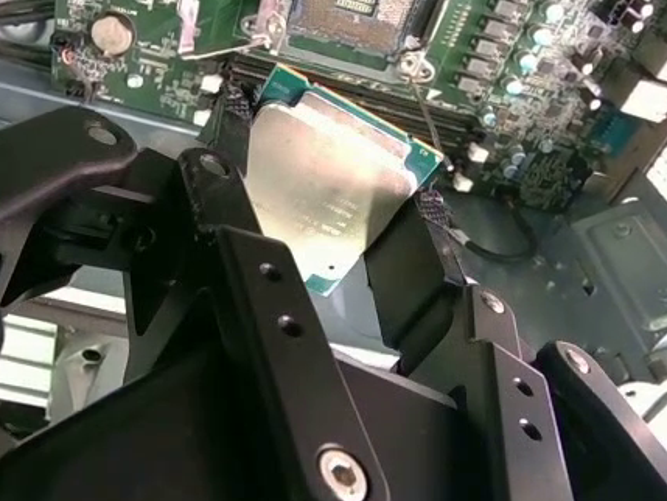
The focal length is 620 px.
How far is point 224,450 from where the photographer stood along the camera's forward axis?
7.0cm

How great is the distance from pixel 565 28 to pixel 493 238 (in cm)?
11.4

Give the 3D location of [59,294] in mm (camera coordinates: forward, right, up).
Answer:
(210, -96, -16)

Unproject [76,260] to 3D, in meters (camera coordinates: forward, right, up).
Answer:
(0.106, -0.045, -0.002)

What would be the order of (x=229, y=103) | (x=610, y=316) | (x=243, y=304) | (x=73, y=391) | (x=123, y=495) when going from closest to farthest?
(x=123, y=495) < (x=243, y=304) < (x=229, y=103) < (x=610, y=316) < (x=73, y=391)

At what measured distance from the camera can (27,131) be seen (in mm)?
93

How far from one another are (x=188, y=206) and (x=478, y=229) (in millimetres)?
268

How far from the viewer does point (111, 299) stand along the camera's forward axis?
213mm

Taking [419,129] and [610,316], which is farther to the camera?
[419,129]

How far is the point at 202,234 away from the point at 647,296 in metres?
0.242

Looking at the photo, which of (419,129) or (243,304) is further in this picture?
(419,129)

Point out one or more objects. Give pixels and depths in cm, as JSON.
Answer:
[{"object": "cpu", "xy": [324, 173], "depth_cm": 14.4}]

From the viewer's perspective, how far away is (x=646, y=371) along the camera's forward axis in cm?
25.8

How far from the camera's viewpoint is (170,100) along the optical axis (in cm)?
32.4

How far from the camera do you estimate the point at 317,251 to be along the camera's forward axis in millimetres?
157

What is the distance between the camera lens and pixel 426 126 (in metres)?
0.339

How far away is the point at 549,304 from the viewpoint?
0.315 m

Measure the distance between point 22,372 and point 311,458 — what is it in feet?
1.383
